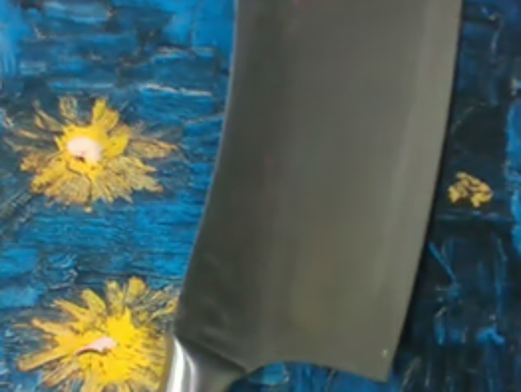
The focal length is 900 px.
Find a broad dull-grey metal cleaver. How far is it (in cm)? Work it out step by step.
Location: (299, 279)
Edge pixels: (213, 178), (429, 215)
Size in the image = √((429 − 213)² + (215 − 178)²) = 219 px
Actual size ≈ 8.1 cm
Depth = focal length × actual size ÷ size in the image = 900 × 8.1 ÷ 219 = 33.3 cm
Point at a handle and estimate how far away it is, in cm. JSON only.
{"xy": [201, 375], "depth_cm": 31.2}
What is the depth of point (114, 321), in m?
0.324
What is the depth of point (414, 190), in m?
0.330
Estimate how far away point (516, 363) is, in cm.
33.4
